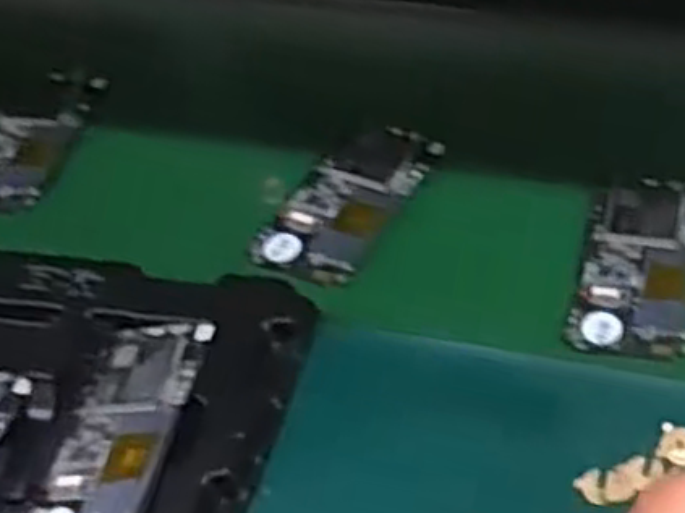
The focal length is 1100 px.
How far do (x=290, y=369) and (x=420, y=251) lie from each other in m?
0.102

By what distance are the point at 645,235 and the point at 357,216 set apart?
167 mm

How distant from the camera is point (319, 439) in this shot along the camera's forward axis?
1.743ft

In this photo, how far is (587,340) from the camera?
0.550m

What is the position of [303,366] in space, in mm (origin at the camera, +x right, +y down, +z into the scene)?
(-18, 56, 563)

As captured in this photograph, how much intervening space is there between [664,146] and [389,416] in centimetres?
27.9

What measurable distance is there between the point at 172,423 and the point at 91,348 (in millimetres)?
78

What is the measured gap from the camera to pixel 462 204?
2.061ft

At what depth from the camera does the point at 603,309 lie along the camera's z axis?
559mm

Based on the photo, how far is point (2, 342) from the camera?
0.604m

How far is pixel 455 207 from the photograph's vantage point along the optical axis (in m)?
0.628

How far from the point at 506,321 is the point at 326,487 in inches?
5.12

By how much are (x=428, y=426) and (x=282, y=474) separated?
71 mm

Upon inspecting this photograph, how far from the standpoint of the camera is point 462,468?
50.5cm

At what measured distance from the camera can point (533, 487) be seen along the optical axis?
0.490 metres

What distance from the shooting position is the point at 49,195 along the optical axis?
707 millimetres

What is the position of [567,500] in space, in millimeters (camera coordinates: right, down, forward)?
(101, 110, 482)

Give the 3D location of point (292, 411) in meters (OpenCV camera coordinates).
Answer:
(-0.022, 0.076, 0.545)
